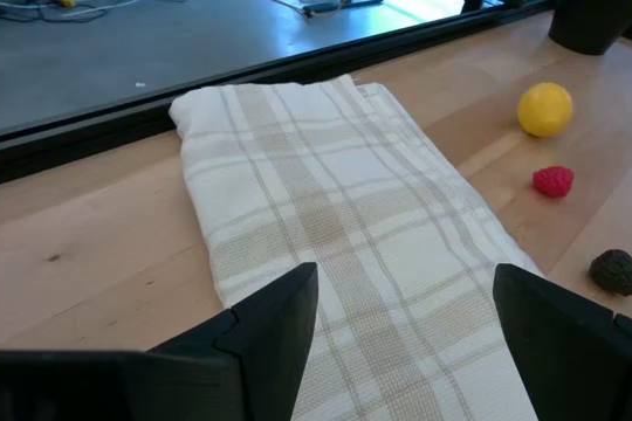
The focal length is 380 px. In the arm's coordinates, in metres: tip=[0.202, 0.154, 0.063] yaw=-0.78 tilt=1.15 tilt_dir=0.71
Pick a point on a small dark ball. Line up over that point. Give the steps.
Small dark ball: at (613, 269)
Going straight down, the gripper lands at: (353, 385)
Gap right in the picture ≈ 0.157 m
Gap up in the picture ≈ 0.077 m
Picture right, in the arm's axes = (cos(yaw), sin(yaw)) = (cos(-0.78), sin(-0.78)) = (0.711, -0.703)
Picture up, in the arm's axes = (-sin(yaw), cos(yaw)) = (0.703, 0.711)
Move = gap right × picture right + gap up × picture up = 0.157 × (0.711, -0.703) + 0.077 × (0.703, 0.711) = (0.166, -0.056) m
Goal = tip + move = (0.202, 0.154) + (0.166, -0.056) = (0.368, 0.098) m
Distance to move = √(0.166² + (-0.056)²) = 0.175 m
Lined up before moving (within 0.02 m)? 0.175 ≥ 0.02, so no
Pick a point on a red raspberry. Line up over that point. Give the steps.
Red raspberry: at (551, 179)
Going straight down, the gripper lands at: (353, 385)
Gap right in the picture ≈ 0.143 m
Gap up in the picture ≈ 0.154 m
Picture right, in the arm's axes = (cos(yaw), sin(yaw)) = (cos(-0.78), sin(-0.78)) = (0.711, -0.703)
Picture up, in the arm's axes = (-sin(yaw), cos(yaw)) = (0.703, 0.711)
Move = gap right × picture right + gap up × picture up = 0.143 × (0.711, -0.703) + 0.154 × (0.703, 0.711) = (0.210, 0.009) m
Goal = tip + move = (0.202, 0.154) + (0.210, 0.009) = (0.412, 0.163) m
Distance to move = √(0.210² + 0.009²) = 0.210 m
Lined up before moving (within 0.02 m)? 0.210 ≥ 0.02, so no
